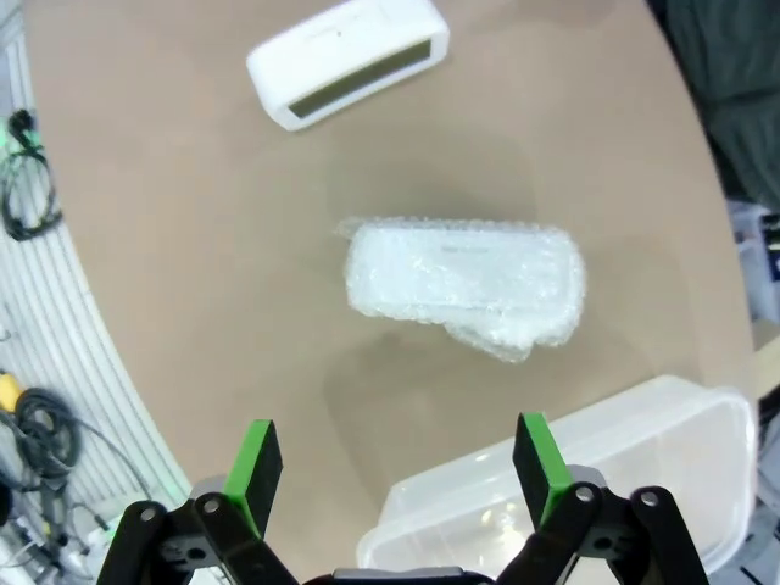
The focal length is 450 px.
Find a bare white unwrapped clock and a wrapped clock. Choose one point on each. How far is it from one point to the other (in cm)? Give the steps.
Bare white unwrapped clock: pixel (349, 60), depth ~ 25.6 cm
Wrapped clock: pixel (464, 287), depth ~ 26.8 cm
Offset in the image plane ~ 16.2 cm
Depth offset = 26.8 - 25.6 = 1.2 cm
Straight-line distance = sqrt(offset in the image plane**2 + depth offset**2) = sqrt(16.2**2 + 1.2**2) = 16.2 cm
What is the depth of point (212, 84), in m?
0.329
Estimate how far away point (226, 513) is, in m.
0.090
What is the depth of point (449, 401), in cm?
37.1
